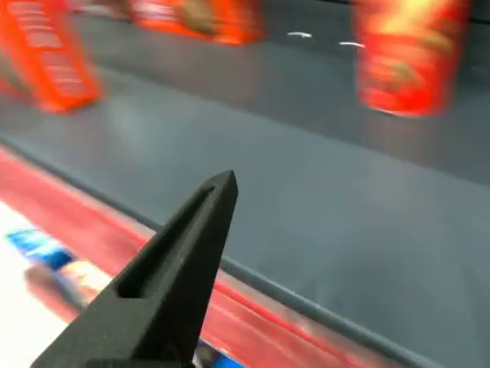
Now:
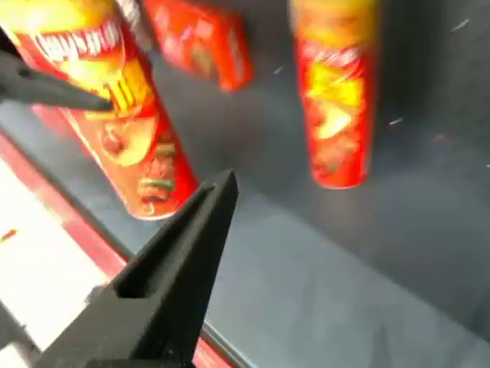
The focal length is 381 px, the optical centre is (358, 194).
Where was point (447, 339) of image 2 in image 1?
out of view
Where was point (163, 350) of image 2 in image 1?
on the gripper
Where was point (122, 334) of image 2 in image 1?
on the gripper
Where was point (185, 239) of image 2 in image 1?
on the gripper
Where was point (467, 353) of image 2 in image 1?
out of view
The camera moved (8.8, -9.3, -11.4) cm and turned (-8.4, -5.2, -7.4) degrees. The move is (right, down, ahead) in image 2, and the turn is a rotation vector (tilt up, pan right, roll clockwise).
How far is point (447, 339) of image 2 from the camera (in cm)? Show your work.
In image 1: out of view, so can't triangulate
Estimated depth ≈ 31.9 cm
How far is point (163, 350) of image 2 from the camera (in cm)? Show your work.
In image 1: it moves with the camera, so can't triangulate
Estimated depth ≈ 7.2 cm
